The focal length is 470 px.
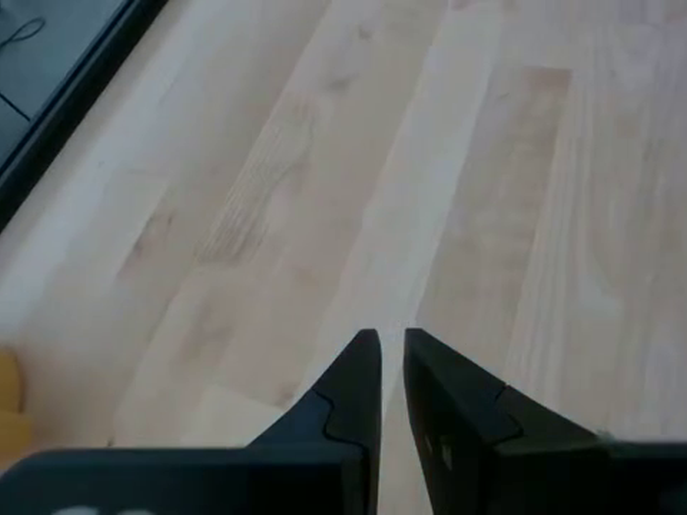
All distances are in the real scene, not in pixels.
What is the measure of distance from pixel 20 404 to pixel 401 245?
233 mm

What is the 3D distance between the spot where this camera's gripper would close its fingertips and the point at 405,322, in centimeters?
12.7

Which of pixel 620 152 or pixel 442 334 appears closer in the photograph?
pixel 442 334

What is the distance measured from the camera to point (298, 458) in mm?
35

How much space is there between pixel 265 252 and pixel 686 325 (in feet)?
0.70

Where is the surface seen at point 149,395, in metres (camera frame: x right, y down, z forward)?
(-0.104, 0.074, 0.246)

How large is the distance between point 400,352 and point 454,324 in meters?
0.03

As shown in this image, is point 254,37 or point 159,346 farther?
point 254,37

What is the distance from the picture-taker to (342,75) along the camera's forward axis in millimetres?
324

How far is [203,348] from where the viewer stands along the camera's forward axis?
252mm

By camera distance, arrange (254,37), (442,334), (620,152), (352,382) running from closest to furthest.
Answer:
(352,382) < (442,334) < (620,152) < (254,37)

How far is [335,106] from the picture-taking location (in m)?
0.31

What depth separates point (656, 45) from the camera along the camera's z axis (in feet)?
0.91

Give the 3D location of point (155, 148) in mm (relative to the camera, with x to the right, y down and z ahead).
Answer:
(-134, -78, 331)

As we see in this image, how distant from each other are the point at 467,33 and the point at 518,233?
15.9cm

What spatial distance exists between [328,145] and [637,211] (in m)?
0.18

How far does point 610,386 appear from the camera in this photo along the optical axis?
20.1cm

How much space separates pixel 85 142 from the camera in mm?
350

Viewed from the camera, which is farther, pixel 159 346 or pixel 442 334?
pixel 159 346

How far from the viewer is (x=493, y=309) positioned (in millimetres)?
228

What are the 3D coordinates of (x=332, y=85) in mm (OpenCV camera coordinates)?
(-7, -119, 322)

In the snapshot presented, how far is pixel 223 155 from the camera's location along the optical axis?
31.4 cm

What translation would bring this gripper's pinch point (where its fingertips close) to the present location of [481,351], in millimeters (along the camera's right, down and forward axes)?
(55, 25, 111)

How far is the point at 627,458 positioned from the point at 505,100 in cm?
28.4

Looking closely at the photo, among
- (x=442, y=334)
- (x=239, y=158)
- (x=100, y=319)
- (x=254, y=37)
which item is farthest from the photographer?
(x=254, y=37)

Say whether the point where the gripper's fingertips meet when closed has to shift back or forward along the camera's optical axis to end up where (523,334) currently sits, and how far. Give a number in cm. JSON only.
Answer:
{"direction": "forward", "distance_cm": 11.0}

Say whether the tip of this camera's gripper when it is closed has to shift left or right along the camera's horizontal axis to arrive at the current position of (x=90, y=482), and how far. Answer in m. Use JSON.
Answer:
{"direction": "left", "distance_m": 0.030}
